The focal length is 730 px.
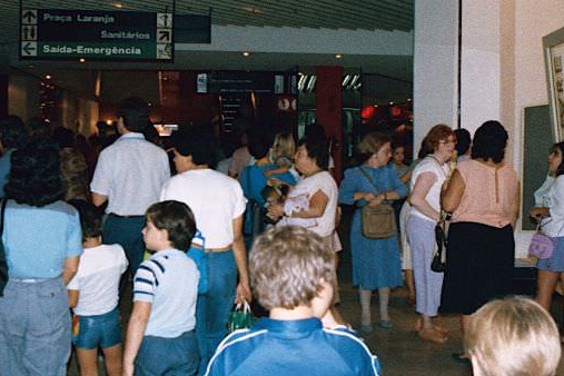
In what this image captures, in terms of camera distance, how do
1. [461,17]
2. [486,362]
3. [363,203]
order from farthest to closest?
[461,17] → [363,203] → [486,362]

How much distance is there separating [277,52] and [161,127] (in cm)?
920

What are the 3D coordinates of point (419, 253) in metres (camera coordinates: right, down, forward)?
(1.12, 0.53, 5.92)

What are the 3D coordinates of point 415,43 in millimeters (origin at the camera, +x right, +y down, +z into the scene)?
(1457, -1572, 7842)

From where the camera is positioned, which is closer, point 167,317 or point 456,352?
point 167,317

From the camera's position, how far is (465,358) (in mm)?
5478

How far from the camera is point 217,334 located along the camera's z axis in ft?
14.0

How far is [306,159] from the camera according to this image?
5637mm

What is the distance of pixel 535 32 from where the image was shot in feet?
26.5

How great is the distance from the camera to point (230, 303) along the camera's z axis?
4348mm

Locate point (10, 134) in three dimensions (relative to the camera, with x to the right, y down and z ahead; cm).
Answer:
(-171, -34, 463)

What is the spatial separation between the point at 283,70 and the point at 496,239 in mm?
11029

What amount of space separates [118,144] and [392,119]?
62.3 feet

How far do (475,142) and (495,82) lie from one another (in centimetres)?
278

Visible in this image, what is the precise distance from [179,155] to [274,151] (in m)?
1.96

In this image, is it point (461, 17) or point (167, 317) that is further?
point (461, 17)

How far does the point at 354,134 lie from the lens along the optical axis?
1663cm

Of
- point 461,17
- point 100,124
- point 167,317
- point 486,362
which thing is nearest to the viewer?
point 486,362

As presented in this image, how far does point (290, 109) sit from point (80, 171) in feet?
35.2

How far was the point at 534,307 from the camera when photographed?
178 centimetres

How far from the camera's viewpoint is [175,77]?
62.7 ft

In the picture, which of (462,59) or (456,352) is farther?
(462,59)

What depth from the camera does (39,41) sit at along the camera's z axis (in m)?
9.32
